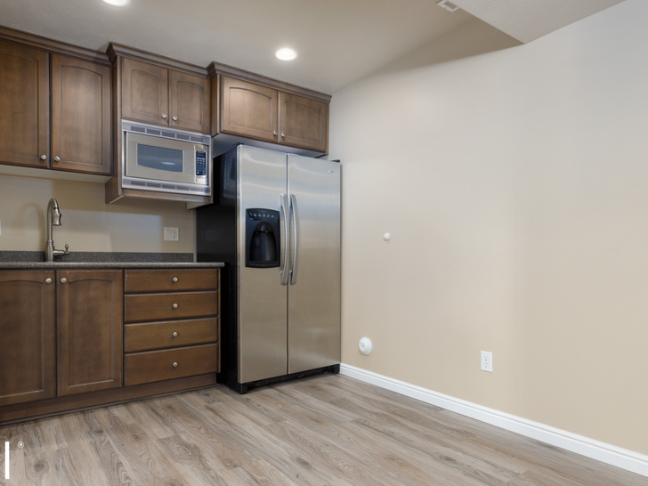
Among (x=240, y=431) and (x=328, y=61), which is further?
(x=328, y=61)

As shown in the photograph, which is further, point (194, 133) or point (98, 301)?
point (194, 133)

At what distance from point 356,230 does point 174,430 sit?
6.24 feet

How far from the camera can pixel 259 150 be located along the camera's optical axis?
314 cm

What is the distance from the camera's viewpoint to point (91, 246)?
3.20m

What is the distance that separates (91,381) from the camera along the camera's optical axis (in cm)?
260

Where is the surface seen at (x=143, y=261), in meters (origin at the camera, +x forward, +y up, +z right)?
(3.41, -0.15, -1.40)

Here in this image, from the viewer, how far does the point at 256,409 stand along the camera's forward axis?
8.75 feet

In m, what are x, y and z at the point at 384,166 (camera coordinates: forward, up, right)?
(3.24, 0.56, 0.44)

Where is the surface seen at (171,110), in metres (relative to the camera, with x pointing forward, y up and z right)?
(3.07, 0.90, -1.05)

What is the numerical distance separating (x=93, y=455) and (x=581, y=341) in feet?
7.81

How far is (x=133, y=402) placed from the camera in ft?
9.09

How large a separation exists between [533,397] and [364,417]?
3.03 ft

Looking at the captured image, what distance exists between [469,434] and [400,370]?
2.59 ft

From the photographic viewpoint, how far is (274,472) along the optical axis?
6.14 feet

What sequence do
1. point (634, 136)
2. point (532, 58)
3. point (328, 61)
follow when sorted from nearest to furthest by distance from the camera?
point (634, 136), point (532, 58), point (328, 61)

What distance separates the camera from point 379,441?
220 cm

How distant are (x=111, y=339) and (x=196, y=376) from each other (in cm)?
65

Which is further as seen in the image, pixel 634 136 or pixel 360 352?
pixel 360 352

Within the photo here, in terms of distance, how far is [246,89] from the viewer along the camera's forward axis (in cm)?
329

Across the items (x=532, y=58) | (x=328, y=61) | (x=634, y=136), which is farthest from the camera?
(x=328, y=61)

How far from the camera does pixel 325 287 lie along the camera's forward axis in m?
3.44

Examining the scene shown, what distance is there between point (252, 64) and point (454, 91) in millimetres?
1408
